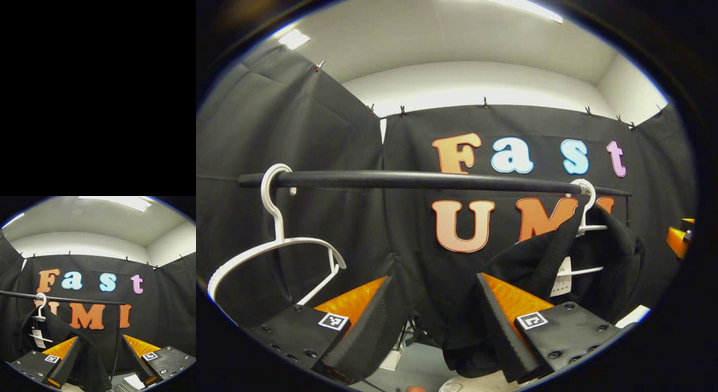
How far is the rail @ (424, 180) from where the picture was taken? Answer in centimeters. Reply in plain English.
Maybe 15.4 centimeters.
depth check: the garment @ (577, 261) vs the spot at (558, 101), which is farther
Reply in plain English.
It's the spot at (558, 101).
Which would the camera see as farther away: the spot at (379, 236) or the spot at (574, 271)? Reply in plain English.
Farther: the spot at (379, 236)
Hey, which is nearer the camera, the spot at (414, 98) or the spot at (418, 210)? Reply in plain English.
The spot at (418, 210) is closer to the camera.
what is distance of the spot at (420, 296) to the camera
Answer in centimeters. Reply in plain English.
Maybe 95.1 centimeters.
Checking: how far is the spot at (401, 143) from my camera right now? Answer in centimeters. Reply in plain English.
Looks like 107.8 centimeters.
